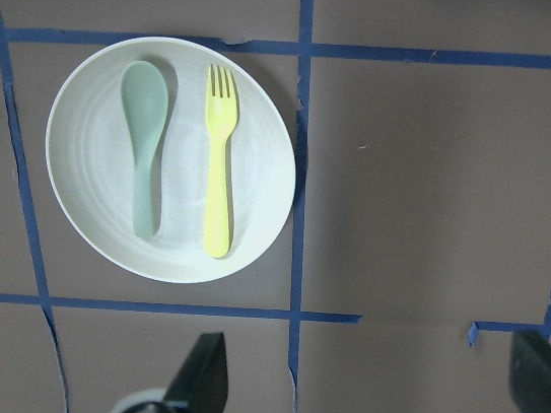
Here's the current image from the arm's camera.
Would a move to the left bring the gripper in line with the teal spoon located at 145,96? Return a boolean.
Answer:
true
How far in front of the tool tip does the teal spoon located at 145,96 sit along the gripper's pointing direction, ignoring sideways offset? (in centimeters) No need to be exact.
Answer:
24 cm
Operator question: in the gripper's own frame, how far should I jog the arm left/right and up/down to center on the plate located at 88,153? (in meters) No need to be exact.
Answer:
left: 0.22 m, up: 0.05 m
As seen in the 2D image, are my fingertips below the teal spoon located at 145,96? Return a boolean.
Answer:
true
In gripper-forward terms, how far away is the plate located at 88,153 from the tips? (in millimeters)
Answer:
248 mm
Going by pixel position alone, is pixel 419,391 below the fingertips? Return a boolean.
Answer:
true
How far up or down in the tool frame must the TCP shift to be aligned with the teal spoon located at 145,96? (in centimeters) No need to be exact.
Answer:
up: 10 cm
